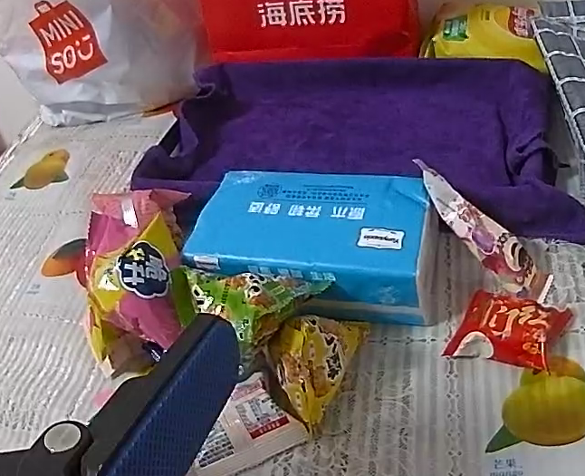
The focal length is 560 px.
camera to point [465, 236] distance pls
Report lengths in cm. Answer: Approximately 33.0 centimetres.
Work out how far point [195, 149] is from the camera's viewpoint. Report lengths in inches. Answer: Looks like 20.3 inches.
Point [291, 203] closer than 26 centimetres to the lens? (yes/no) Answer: no
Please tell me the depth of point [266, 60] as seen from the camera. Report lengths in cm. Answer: Maybe 58.2 centimetres.
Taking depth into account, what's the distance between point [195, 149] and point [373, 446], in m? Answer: Estimated: 0.323 metres.
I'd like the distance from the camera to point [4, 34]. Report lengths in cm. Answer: The depth is 59.2 centimetres.
